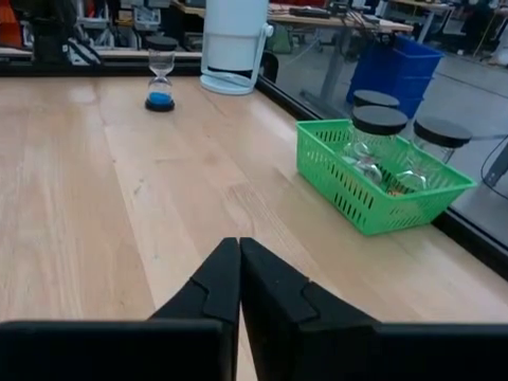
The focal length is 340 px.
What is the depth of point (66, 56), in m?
0.593
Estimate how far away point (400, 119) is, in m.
0.303
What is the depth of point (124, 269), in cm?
26.5
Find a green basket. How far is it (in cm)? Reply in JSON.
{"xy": [379, 212], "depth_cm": 30.3}
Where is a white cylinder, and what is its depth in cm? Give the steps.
Location: (236, 17)
Edge pixels: (205, 32), (258, 35)
Size in pixels = √((258 - 205)² + (35 - 32)²) = 53 px
True size ≈ 9.3 cm
Distance = focal length · true size / size in pixels = 340 · 9.3 / 53 = 59.7 cm
